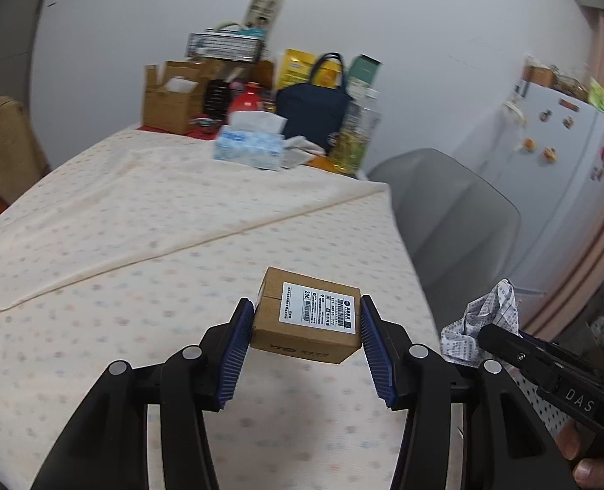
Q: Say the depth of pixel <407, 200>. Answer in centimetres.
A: 69.5 cm
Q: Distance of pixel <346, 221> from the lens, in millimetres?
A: 454 mm
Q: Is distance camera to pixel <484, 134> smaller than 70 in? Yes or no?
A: Yes
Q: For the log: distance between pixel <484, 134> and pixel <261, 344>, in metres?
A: 1.318 m
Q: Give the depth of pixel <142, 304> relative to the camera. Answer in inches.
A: 8.5 in
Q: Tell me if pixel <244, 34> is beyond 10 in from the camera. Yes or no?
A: Yes
